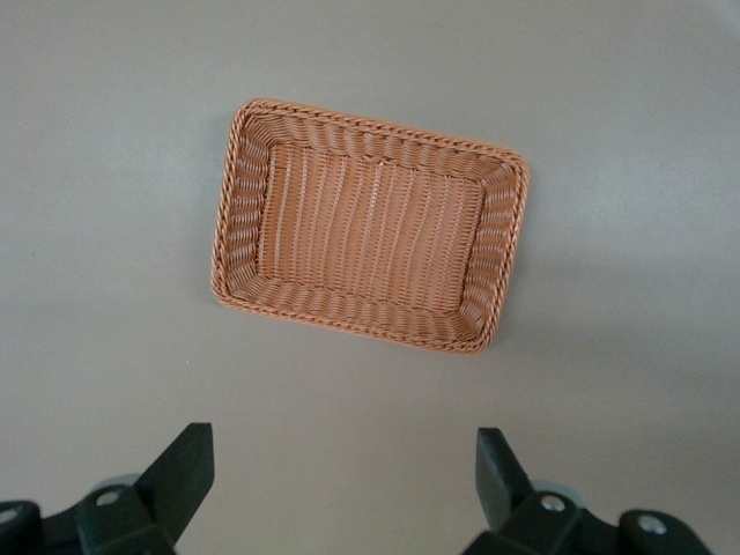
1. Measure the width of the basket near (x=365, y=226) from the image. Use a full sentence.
The true width of the basket near (x=365, y=226) is 24.4cm.
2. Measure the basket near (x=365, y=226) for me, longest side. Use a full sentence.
The overall length of the basket near (x=365, y=226) works out to 34.2cm.
